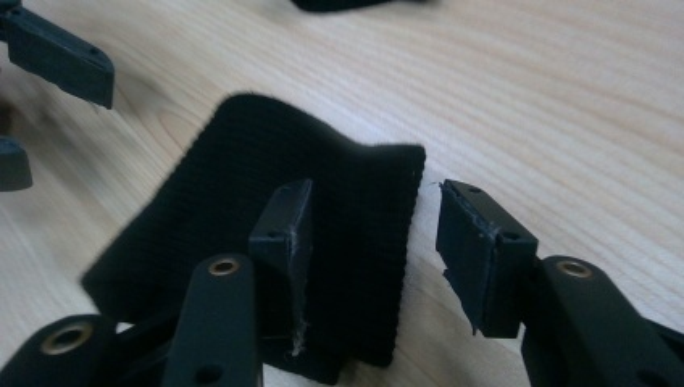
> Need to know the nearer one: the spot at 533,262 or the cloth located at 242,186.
the spot at 533,262
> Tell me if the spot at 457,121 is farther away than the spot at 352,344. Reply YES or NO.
YES
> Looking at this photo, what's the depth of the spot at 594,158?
roughly 13.4 cm
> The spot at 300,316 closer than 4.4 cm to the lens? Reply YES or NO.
NO
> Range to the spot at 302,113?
roughly 12.8 cm
